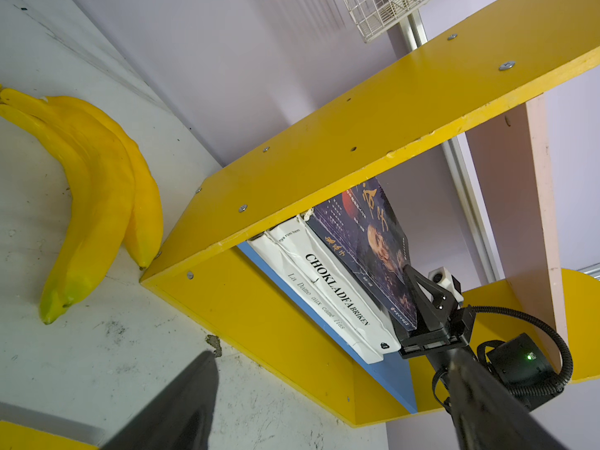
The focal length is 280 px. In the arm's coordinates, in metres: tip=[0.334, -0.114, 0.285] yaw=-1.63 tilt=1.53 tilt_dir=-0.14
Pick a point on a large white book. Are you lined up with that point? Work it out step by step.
Large white book: at (290, 247)
Where the gripper would land if it went straight down: left of the image
Offset right in the image ≈ 0.051 m
Offset up in the image ≈ 0.162 m
Image right, in the arm's axes = (cos(yaw), sin(yaw)) = (cos(-1.63), sin(-1.63)) = (-0.059, -0.998)
Image up, in the arm's axes = (-sin(yaw), cos(yaw)) = (0.998, -0.059)
Move = offset right × image right + offset up × image up = 0.051 × (-0.059, -0.998) + 0.162 × (0.998, -0.059) = (0.159, -0.060) m
Goal = tip + move = (0.334, -0.114) + (0.159, -0.060) = (0.493, -0.174) m
Length of the move = √(0.159² + (-0.060)²) = 0.170 m
Lined up (within 0.02 m)? 0.170 ≥ 0.02, so no
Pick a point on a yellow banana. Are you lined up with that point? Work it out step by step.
Yellow banana: at (143, 230)
Where the gripper would land if it went straight down: left of the image
Offset right in the image ≈ -0.032 m, after correcting for the viewing angle (in raw pixels, the point is right of the landing spot)
Offset up in the image ≈ 0.173 m
Image right, in the arm's axes = (cos(yaw), sin(yaw)) = (cos(-1.63), sin(-1.63)) = (-0.059, -0.998)
Image up, in the arm's axes = (-sin(yaw), cos(yaw)) = (0.998, -0.059)
Move = offset right × image right + offset up × image up = -0.032 × (-0.059, -0.998) + 0.173 × (0.998, -0.059) = (0.175, 0.022) m
Goal = tip + move = (0.334, -0.114) + (0.175, 0.022) = (0.509, -0.092) m
Length of the move = √(0.175² + 0.022²) = 0.176 m
Lined up (within 0.02 m)? 0.176 ≥ 0.02, so no
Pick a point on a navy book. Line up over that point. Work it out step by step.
Navy book: at (354, 221)
Where the gripper would land if it went straight down: left of the image
Offset right in the image ≈ 0.087 m
Offset up in the image ≈ 0.210 m
Image right, in the arm's axes = (cos(yaw), sin(yaw)) = (cos(-1.63), sin(-1.63)) = (-0.059, -0.998)
Image up, in the arm's axes = (-sin(yaw), cos(yaw)) = (0.998, -0.059)
Move = offset right × image right + offset up × image up = 0.087 × (-0.059, -0.998) + 0.210 × (0.998, -0.059) = (0.204, -0.099) m
Goal = tip + move = (0.334, -0.114) + (0.204, -0.099) = (0.538, -0.213) m
Length of the move = √(0.204² + (-0.099)²) = 0.227 m
Lined up before the move (within 0.02 m)? 0.227 ≥ 0.02, so no
